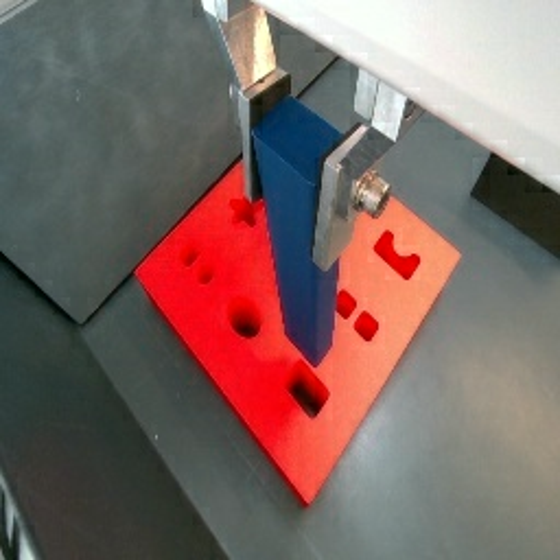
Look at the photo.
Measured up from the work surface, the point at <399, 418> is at 0.0 cm.
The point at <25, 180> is 9.3 cm above the work surface.
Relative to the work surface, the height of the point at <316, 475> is 4.9 cm.
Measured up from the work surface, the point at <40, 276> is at 4.6 cm.
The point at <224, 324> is 4.9 cm above the work surface.
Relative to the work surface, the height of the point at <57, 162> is 8.9 cm.
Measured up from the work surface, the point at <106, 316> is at 0.0 cm.
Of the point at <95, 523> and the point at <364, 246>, the point at <364, 246> is lower.
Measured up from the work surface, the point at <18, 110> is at 12.3 cm.
